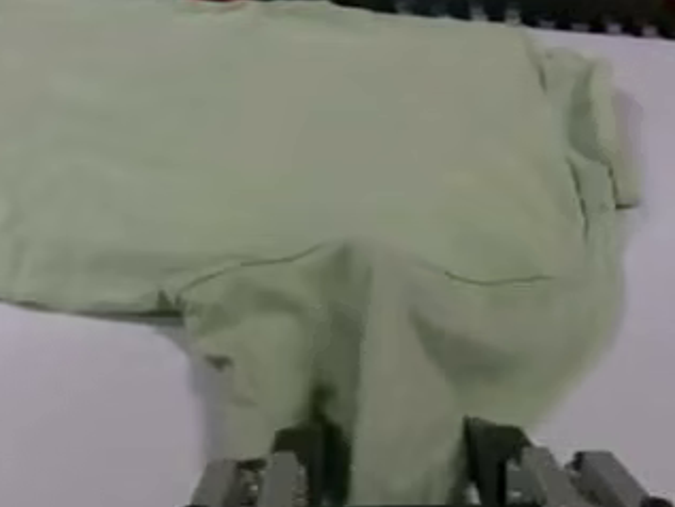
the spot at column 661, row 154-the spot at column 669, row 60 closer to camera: the spot at column 661, row 154
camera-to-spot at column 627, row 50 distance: 22.1 inches
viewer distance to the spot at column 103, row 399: 9.6 inches
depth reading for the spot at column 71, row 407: 9.4 inches
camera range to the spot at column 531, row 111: 17.3 inches
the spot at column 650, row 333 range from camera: 10.7 inches
